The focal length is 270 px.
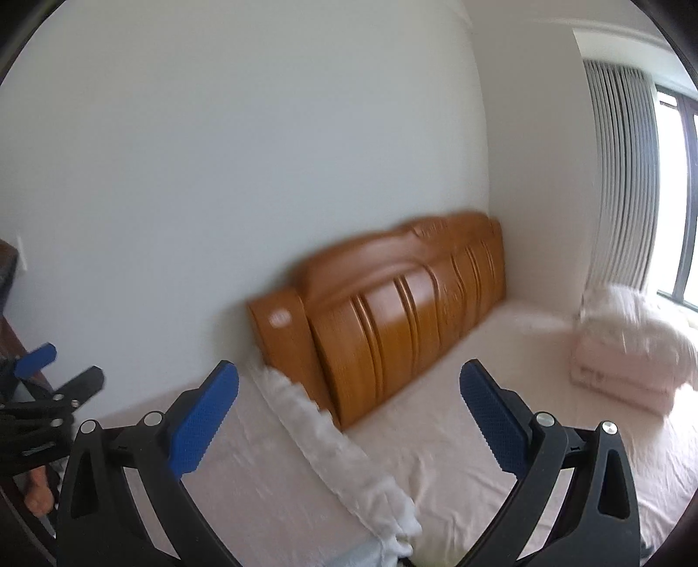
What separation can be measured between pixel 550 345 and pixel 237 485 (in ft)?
4.566

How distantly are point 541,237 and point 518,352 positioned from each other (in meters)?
0.734

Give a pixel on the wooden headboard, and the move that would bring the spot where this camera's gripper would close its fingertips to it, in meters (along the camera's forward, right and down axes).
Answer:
(393, 323), offset (0.746, 0.148, 0.082)

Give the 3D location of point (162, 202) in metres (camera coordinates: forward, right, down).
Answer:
(0.508, -0.442, -0.202)

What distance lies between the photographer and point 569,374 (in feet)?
2.779

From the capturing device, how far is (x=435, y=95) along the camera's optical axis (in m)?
0.964

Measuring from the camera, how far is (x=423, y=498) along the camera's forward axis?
553 mm

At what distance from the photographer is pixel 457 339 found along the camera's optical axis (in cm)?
118.0

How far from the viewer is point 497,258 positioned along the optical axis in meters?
1.383

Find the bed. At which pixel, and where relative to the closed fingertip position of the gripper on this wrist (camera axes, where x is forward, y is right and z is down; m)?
[443,436], offset (0.618, 0.313, 0.453)

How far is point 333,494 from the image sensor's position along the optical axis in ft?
1.163

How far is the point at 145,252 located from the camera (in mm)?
511

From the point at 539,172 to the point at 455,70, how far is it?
0.750 metres

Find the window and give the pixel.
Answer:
[681, 196]

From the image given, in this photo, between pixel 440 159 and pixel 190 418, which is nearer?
pixel 190 418

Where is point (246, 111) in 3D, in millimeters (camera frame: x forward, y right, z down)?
(561, -266, -462)

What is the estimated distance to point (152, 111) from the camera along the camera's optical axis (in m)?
0.407

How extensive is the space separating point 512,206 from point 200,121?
1.622 meters

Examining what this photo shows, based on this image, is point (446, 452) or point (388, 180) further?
point (388, 180)

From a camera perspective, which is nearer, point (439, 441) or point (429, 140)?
point (439, 441)

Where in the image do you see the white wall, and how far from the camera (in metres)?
(240, 153), 0.593 metres
